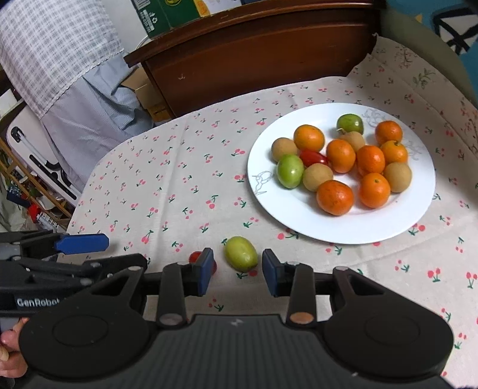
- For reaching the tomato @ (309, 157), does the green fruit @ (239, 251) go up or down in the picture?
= up
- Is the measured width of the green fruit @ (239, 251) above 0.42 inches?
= Yes.
